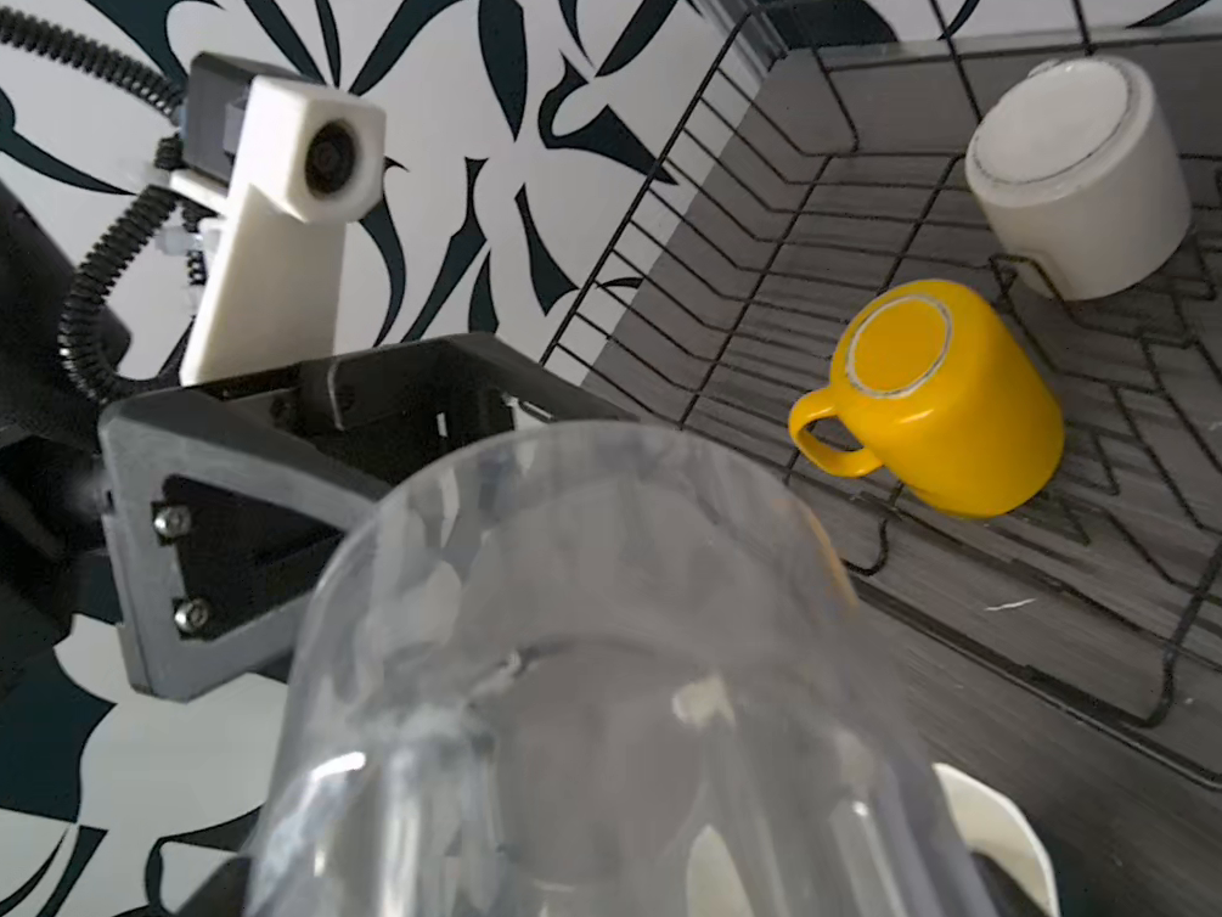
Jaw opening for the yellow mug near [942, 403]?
About 7.9 centimeters.
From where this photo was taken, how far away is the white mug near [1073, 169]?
About 37.0 centimeters.
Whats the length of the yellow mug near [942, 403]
About 11.5 centimeters.
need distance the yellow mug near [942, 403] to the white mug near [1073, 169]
About 12.2 centimeters.
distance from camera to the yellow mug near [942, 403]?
About 34.9 centimeters.
